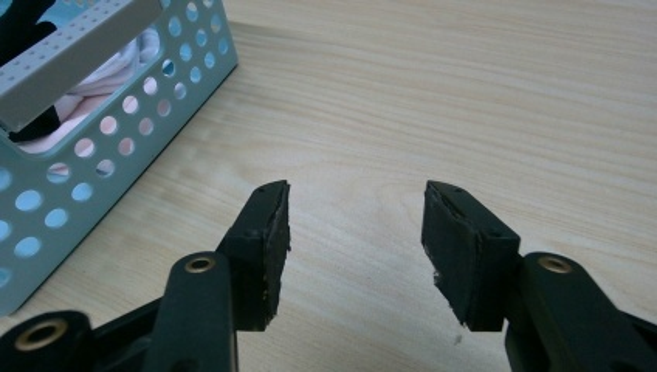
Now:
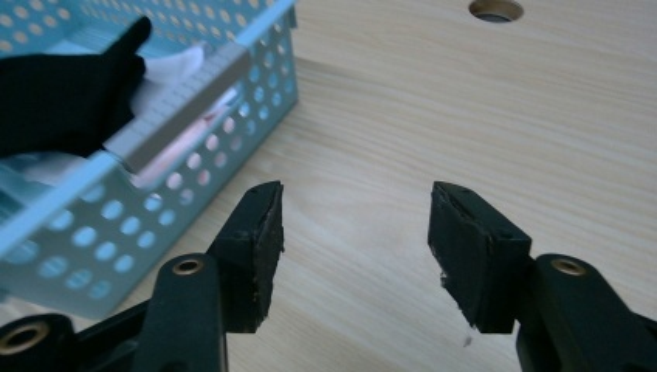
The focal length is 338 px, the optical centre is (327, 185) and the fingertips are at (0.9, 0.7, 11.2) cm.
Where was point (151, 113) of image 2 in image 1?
[26, 56]
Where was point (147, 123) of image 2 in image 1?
[21, 66]
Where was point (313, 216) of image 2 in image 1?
[256, 181]
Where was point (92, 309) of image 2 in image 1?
out of view
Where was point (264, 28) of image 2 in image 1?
out of view
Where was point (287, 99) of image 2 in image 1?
[224, 62]
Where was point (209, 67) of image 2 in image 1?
[106, 6]
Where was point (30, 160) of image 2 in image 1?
out of view
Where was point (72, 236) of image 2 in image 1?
out of view
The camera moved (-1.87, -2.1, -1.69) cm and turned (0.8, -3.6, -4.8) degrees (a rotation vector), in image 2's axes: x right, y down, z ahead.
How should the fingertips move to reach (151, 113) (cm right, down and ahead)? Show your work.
Match in image 1: (26, 56)
Lens distortion: small
With the camera's turn undone = (26, 56) rotated by (-0.8, 3.6, 4.8) degrees = (74, 45)
Disparity in x = 74 - 151 = -77 px
Pixels from centre = 74 - 327 = -253 px
Depth = (focal length * move right - pixels from centre * move ahead) / disparity = (338 * (-1.87) - (-253) * (-1.69)) / (-77) = (-632.06 - 427.57) / (-77) = -1059.63 / (-77) = 13.8 cm
Right of the camera = (x - centre x) * depth / focal length = (151 - 327) * 13.8 / 338 = -7.2 cm
Down from the camera = (y - centre y) * depth / focal length = (113 - 185) * 13.8 / 338 = -2.9 cm
Offset = (right, down, depth) - fingertips = (-7.2, -2.9, 13.8) - (0.9, 0.7, 11.2) = (-8.1, -3.6, 2.6) cm
Would closing now pinch that exact spot? no
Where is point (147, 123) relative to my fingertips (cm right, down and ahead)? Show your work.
Match in image 1: (21, 66)
Lens distortion: small
With the camera's turn undone = (21, 66) rotated by (-0.8, 3.6, 4.8) degrees = (69, 54)
Disparity in x = 69 - 147 = -78 px
Pixels from centre = 69 - 327 = -258 px
Depth = (focal length * move right - pixels from centre * move ahead) / disparity = (338 * (-1.87) - (-258) * (-1.69)) / (-78) = (-632.06 - 436.02) / (-78) = -1068.08 / (-78) = 13.7 cm
Right of the camera = (x - centre x) * depth / focal length = (147 - 327) * 13.7 / 338 = -7.3 cm
Down from the camera = (y - centre y) * depth / focal length = (123 - 185) * 13.7 / 338 = -2.5 cm
Offset = (right, down, depth) - fingertips = (-7.3, -2.5, 13.7) - (0.9, 0.7, 11.2) = (-8.2, -3.2, 2.5) cm
Would closing now pinch that exact spot? no
